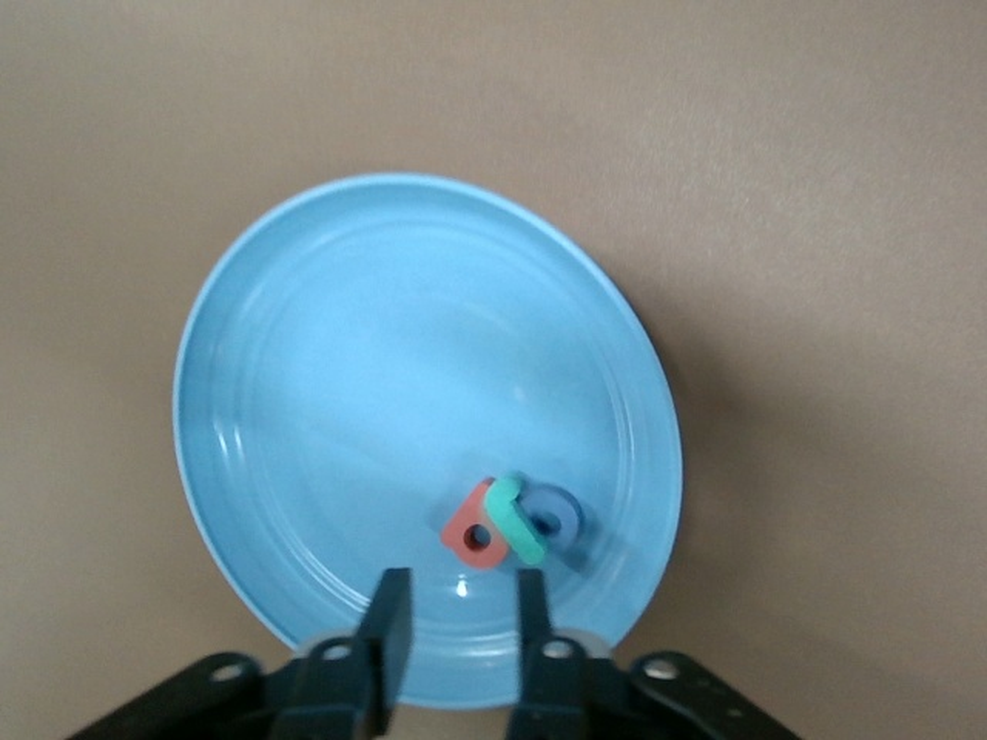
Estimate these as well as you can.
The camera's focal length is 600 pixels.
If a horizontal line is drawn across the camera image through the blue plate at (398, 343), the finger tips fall below it.
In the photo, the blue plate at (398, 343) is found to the left of the gripper.
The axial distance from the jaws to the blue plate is 6.7 cm.
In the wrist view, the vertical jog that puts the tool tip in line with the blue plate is 6.9 cm up.
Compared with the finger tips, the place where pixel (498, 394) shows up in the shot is higher.
